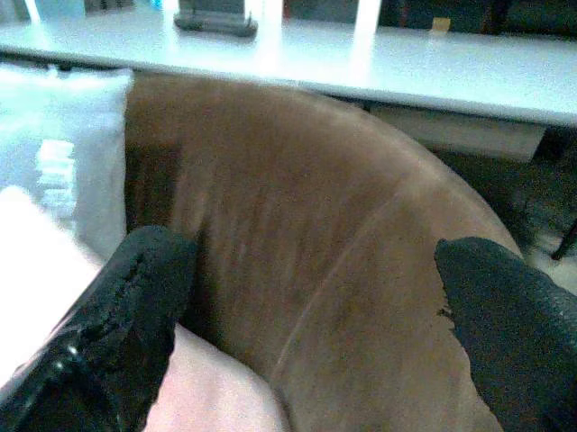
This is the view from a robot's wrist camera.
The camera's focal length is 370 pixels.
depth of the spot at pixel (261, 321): 17.2 inches.
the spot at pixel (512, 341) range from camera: 2.8 inches.
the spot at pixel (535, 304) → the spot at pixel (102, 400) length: 3.1 inches.
